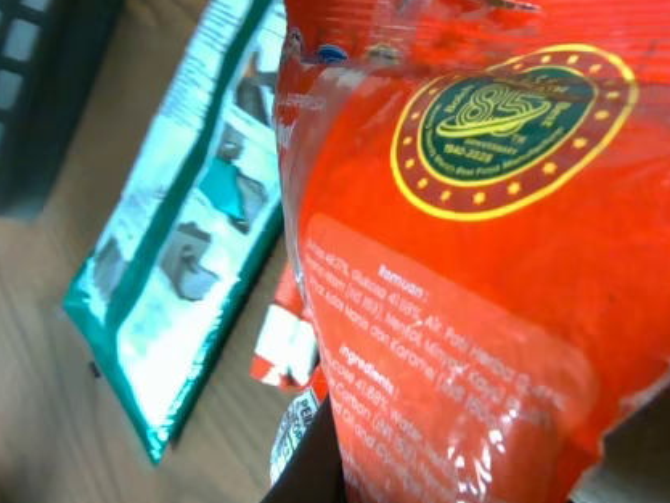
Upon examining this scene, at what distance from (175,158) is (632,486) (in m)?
0.259

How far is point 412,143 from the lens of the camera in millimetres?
66

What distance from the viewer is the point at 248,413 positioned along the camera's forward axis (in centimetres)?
24.4

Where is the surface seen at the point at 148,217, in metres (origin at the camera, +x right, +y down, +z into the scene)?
(-0.102, -0.019, 0.302)

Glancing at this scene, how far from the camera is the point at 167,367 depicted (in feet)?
0.882

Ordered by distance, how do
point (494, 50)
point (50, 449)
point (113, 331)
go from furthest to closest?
1. point (50, 449)
2. point (113, 331)
3. point (494, 50)

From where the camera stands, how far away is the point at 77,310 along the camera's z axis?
1.134 ft

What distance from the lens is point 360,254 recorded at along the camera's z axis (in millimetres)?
65

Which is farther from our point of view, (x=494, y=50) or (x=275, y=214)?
(x=275, y=214)

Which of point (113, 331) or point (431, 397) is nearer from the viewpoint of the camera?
point (431, 397)

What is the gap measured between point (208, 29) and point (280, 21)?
71 mm

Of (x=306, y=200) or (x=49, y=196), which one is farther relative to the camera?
(x=49, y=196)

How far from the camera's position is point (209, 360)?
26.2 centimetres

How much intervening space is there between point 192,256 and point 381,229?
0.213 m

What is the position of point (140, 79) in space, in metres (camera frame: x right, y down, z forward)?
(-0.130, -0.117, 0.366)

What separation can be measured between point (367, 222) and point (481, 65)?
0.156 feet

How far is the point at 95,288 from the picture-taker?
0.330 metres

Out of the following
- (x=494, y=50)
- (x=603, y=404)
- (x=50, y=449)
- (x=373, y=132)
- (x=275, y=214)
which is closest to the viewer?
(x=603, y=404)

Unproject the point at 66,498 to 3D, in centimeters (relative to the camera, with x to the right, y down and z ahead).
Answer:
(-16.5, 15.3, 34.9)

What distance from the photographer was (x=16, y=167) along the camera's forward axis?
0.413 m

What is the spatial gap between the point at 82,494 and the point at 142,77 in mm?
265

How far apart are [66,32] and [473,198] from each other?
415 mm

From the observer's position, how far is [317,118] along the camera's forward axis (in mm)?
82
